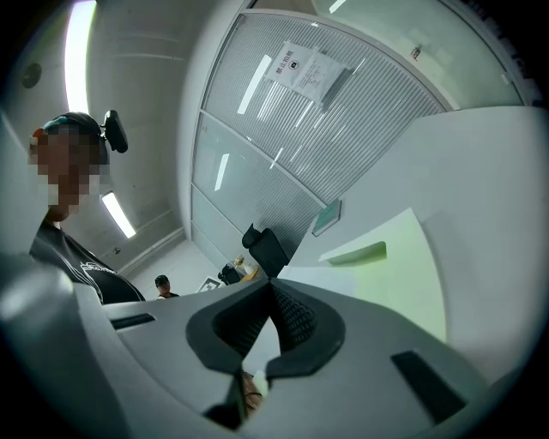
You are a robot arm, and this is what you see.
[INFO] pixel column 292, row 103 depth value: 767mm
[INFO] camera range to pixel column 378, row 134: 608mm
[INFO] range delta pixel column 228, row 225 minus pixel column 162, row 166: -371mm
